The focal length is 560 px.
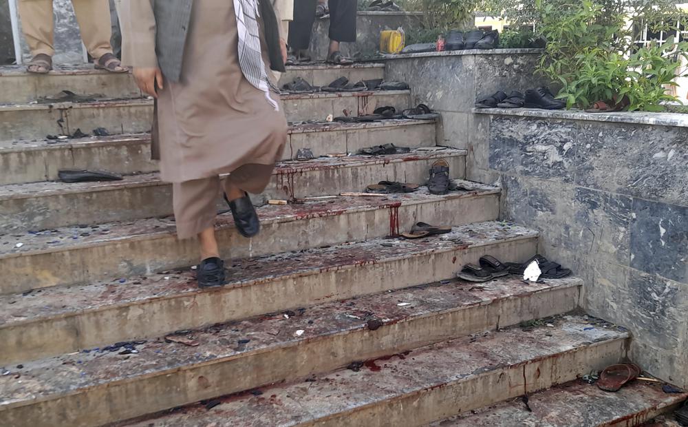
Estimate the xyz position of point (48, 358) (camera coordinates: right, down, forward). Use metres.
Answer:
(-1.46, 0.71, 2.76)

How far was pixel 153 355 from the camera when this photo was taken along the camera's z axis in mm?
2773

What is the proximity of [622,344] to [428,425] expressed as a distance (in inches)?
57.6

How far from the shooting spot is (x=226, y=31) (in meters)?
2.93

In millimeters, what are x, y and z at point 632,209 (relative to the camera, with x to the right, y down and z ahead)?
(1773, -27, 3441)

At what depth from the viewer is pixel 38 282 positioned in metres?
3.05

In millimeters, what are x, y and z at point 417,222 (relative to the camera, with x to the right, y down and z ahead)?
(534, 68, 4082)

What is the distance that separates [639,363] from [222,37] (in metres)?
3.15

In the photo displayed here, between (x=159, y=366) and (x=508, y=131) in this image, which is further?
(x=508, y=131)

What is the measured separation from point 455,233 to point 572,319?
97 cm

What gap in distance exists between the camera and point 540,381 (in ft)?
10.7

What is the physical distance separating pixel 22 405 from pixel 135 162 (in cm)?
192

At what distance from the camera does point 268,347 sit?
113 inches

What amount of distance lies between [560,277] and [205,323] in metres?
2.38

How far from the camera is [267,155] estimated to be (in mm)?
3061

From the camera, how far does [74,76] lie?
14.2ft

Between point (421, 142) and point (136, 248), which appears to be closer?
point (136, 248)

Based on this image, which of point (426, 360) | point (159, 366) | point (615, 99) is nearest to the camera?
point (159, 366)

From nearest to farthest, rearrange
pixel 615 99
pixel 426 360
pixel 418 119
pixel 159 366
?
1. pixel 159 366
2. pixel 426 360
3. pixel 615 99
4. pixel 418 119

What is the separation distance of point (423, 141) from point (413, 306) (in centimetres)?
204

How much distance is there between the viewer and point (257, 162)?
3.05 meters

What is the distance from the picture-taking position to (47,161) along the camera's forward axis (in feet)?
12.0
